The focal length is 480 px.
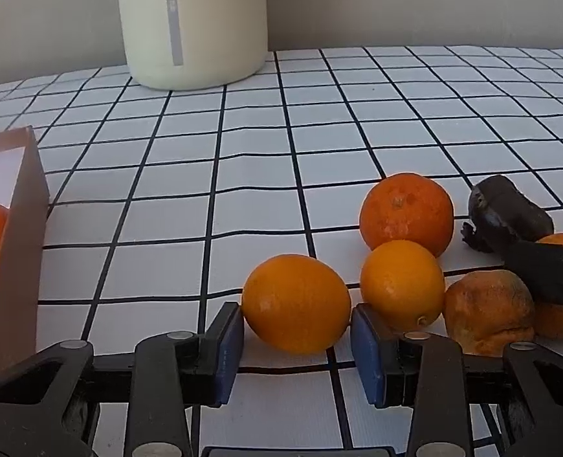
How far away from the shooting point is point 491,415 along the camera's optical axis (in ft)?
0.442

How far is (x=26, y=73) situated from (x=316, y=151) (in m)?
0.413

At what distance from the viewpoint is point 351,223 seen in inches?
9.12

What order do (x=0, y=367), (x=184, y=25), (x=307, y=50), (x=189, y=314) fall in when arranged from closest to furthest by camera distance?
(x=0, y=367) → (x=189, y=314) → (x=184, y=25) → (x=307, y=50)

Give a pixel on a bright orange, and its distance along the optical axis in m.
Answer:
[297, 303], 0.142 m

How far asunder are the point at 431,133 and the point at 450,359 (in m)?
0.247

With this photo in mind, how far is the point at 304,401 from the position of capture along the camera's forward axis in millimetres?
152

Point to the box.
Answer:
(22, 244)

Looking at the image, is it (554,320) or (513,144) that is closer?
(554,320)

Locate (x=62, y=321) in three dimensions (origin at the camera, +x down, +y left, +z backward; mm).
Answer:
(39, 91, -184)

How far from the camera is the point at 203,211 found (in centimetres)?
24.6

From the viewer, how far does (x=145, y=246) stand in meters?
0.224

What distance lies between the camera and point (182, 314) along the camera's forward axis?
18.7 cm

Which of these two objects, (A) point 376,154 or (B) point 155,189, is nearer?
(B) point 155,189

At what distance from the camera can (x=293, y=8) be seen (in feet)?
1.589

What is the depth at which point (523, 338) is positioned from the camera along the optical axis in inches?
5.41

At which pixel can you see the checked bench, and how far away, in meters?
[494, 114], 0.334 meters

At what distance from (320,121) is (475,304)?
215mm

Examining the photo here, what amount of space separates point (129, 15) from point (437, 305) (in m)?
0.346

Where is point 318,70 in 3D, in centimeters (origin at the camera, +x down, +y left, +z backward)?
(-14.3, -3.3, -42.4)
